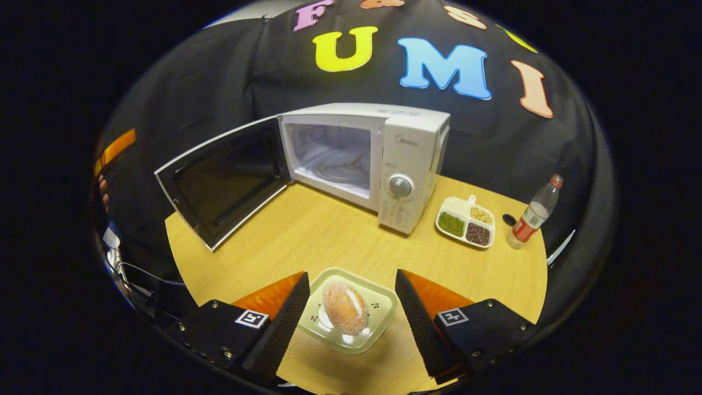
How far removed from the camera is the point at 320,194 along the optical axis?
1.556 feet

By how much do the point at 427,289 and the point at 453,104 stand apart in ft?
2.031

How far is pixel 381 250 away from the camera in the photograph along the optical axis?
1.050 ft

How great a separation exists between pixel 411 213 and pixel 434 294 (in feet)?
0.702

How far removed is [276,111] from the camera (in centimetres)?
78.3

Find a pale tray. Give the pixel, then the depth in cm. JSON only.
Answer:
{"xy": [380, 305], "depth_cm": 22.9}

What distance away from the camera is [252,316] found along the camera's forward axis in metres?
0.061

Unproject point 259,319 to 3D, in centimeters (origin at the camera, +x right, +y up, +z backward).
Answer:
(-4.7, -6.8, -5.9)

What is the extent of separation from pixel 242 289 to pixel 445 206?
1.636 ft

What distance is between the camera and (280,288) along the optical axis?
10.5 cm

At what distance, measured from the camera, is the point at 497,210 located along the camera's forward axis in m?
0.376

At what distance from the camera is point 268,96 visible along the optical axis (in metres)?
0.725

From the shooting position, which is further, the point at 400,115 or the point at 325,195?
the point at 325,195

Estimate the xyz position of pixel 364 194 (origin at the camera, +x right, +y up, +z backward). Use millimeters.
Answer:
(29, 18, -395)

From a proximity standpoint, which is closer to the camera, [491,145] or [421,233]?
[421,233]

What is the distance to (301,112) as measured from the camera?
350 mm

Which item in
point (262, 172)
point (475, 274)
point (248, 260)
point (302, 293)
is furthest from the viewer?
point (262, 172)

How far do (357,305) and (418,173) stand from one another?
22.3cm
